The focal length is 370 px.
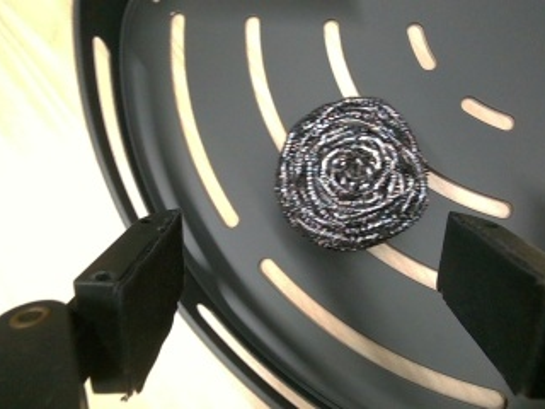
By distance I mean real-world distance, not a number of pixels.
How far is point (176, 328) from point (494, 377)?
14.1 centimetres

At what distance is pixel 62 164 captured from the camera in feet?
0.632

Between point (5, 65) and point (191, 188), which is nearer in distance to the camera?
point (191, 188)

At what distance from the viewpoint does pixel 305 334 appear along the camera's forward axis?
0.166 metres

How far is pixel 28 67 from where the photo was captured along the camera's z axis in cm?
20.3

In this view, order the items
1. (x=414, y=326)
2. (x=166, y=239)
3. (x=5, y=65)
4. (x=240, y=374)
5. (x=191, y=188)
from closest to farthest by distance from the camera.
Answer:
(x=166, y=239) < (x=240, y=374) < (x=414, y=326) < (x=191, y=188) < (x=5, y=65)

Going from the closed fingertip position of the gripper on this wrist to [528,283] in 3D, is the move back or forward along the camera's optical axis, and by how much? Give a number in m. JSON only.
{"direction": "back", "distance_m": 0.046}

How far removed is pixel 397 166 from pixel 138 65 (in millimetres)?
143

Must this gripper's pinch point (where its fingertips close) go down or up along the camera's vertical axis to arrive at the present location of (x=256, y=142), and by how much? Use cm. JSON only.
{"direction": "up", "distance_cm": 3.9}

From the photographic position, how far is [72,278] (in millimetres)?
183

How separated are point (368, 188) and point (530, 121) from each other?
0.316 ft

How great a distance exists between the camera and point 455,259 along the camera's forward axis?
0.089 metres

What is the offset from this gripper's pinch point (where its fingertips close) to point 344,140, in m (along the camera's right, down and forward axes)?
(0.017, -0.032, 0.025)

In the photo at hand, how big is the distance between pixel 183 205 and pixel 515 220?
0.153 metres

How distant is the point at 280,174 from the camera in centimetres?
14.4

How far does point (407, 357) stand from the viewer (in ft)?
0.522

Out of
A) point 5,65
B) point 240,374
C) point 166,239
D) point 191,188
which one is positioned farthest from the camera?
point 5,65

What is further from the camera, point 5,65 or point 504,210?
point 5,65

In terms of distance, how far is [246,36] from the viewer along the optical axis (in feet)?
0.624

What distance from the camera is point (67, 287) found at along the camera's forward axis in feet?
0.600

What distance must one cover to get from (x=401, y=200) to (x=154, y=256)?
0.311 feet

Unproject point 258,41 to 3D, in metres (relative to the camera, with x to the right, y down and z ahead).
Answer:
(-0.007, -0.083, 0.189)

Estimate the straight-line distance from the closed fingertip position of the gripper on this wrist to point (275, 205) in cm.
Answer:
6.5

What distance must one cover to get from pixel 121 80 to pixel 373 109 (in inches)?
5.16

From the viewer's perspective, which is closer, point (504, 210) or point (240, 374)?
point (240, 374)

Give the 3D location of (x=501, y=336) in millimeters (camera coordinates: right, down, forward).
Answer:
(47, 27, 75)

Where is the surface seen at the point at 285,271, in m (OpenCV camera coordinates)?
(0.006, 0.031, 0.171)
